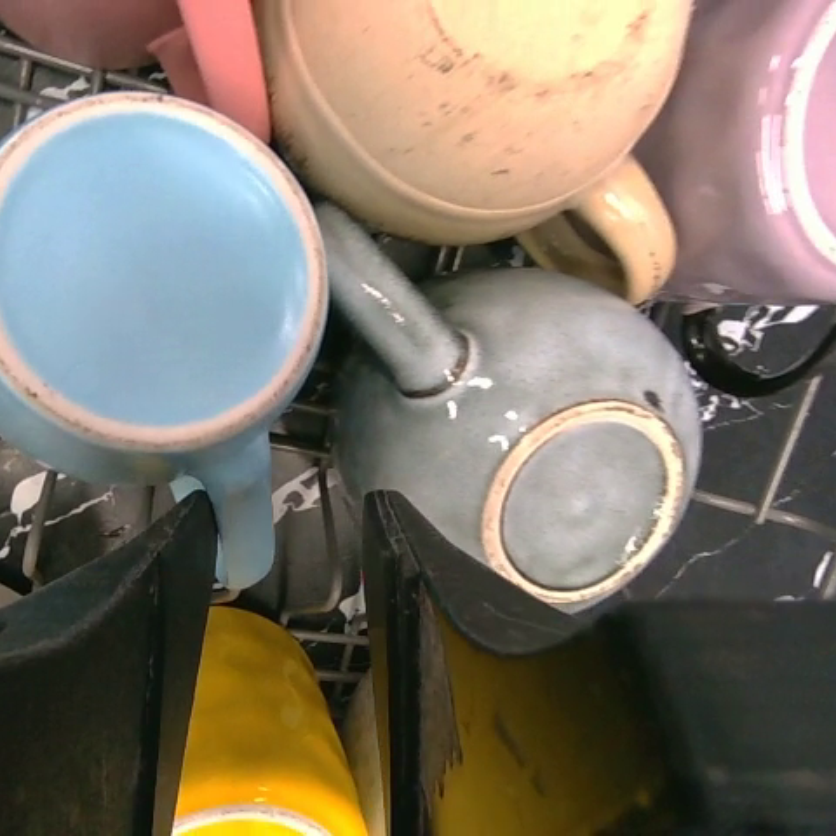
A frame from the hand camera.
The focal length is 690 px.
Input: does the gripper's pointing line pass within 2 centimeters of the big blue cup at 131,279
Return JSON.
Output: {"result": false}
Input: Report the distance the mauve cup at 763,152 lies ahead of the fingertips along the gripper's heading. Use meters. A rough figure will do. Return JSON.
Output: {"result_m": 0.06}
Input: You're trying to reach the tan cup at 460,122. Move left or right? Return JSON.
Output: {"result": "right"}
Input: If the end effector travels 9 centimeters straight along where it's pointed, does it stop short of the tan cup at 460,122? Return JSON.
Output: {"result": false}
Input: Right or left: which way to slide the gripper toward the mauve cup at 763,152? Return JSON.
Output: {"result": "right"}
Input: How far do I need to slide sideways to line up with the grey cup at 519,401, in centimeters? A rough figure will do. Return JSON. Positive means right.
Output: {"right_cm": 5}
